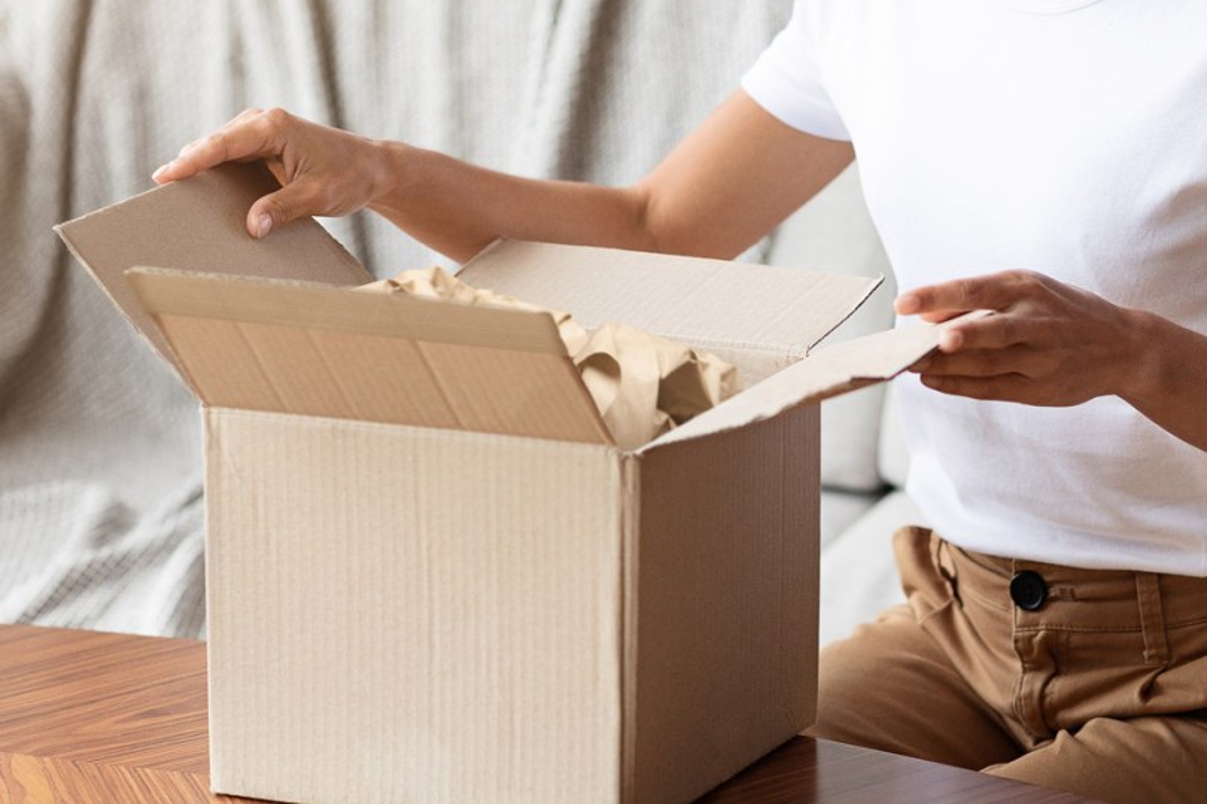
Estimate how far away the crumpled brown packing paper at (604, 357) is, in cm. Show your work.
Endpoints: (360, 286), (724, 398)
Real size ≈ 19.9 cm
Apparent size = √((724 − 360)² + (398 − 286)²) = 381 px
Focal length ≈ 4370 px
Distance = focal length × real size ÷ apparent size = 4370 × 19.9 ÷ 381 = 228.2 cm
